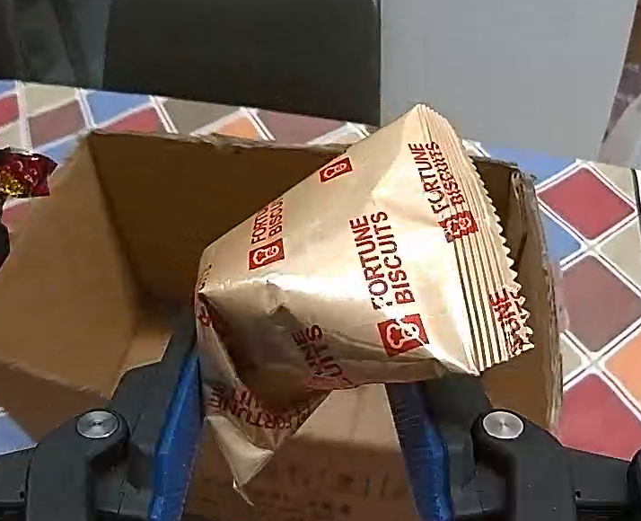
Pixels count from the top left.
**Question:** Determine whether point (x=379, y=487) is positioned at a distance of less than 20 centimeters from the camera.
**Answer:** yep

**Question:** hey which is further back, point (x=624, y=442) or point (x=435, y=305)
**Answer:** point (x=624, y=442)

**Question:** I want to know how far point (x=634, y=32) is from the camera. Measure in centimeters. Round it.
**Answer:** 135 centimeters

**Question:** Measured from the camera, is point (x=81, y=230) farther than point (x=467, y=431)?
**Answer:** yep

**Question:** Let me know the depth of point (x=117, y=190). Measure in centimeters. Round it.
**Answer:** 30 centimeters

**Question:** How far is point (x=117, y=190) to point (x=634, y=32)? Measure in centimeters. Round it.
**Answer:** 161 centimeters

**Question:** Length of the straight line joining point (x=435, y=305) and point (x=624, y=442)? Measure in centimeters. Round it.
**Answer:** 29 centimeters

